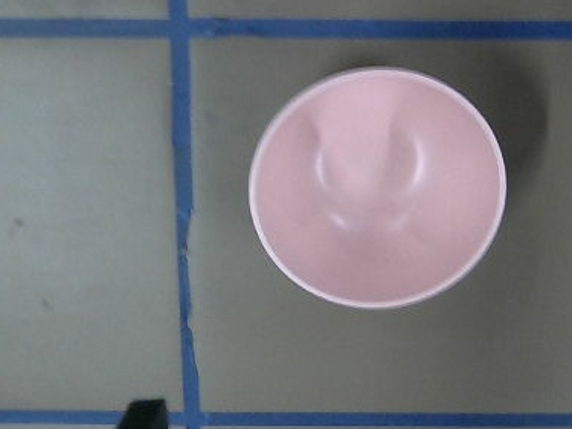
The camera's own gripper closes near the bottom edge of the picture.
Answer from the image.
Still short of the bowl located at [377, 170] after the jaws advance 50 cm straight ahead?
[A] Yes
[B] No
Answer: B
Up-down offset from the TCP line to the bowl located at [377, 170], per the wrist camera?
[A] down by 2.8 cm
[B] up by 2.8 cm
Answer: B
